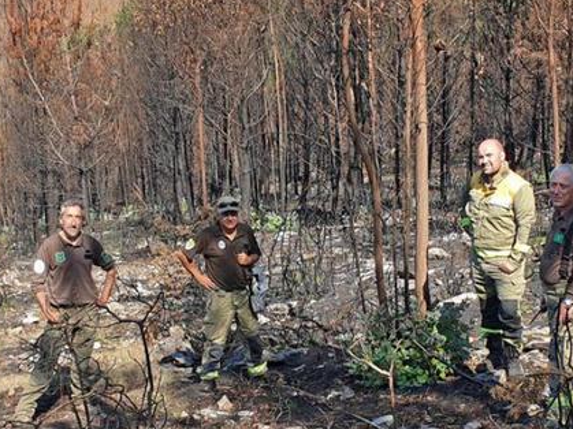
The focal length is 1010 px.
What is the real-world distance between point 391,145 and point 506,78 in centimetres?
741

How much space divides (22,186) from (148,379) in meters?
29.2

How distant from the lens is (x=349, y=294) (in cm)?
1230

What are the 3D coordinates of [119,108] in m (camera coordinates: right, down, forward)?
(-5.36, -3.41, 32.30)

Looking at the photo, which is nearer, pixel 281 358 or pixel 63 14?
pixel 281 358

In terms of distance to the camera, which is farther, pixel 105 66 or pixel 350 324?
pixel 105 66

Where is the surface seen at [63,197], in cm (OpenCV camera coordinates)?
(-560, -43, 2529)

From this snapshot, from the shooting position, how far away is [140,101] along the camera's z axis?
31.2 m

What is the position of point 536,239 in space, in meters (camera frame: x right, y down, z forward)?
(3.75, 0.38, 15.07)

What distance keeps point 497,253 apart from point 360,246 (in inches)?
323

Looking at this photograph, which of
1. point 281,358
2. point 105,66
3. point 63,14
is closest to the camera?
point 281,358

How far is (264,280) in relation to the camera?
1350 centimetres

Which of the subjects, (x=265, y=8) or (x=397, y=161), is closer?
(x=397, y=161)

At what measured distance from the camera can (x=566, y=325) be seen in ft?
18.8

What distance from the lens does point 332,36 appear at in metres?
10.9

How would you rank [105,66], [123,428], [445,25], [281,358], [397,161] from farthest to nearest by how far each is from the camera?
[105,66], [445,25], [397,161], [281,358], [123,428]

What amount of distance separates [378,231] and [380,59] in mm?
4206

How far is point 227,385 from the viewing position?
332 inches

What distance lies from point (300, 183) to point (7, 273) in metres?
6.58

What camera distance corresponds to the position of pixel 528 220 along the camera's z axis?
6800 millimetres

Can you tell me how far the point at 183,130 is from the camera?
2744 cm

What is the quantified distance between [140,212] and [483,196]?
24.5 meters

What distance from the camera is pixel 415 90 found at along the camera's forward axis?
29.6 ft
